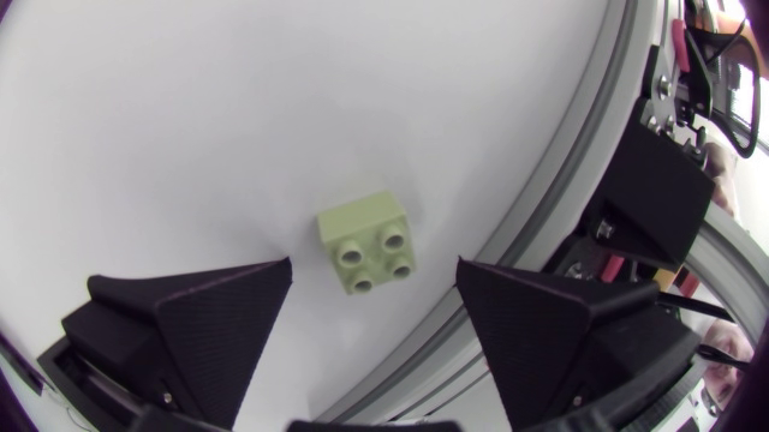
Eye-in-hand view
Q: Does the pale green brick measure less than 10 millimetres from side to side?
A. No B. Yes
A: A
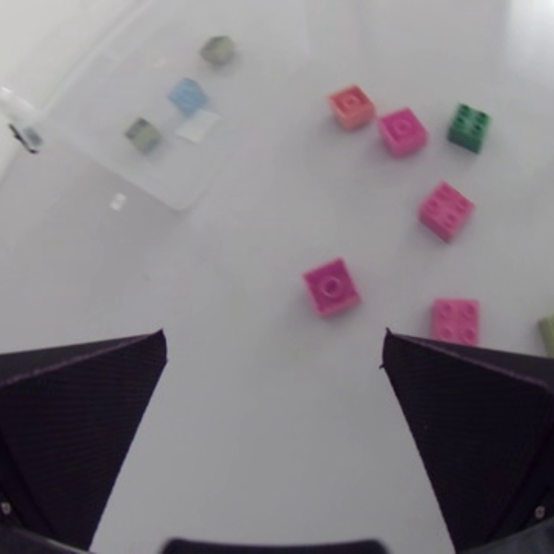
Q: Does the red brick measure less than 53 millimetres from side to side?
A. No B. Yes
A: B
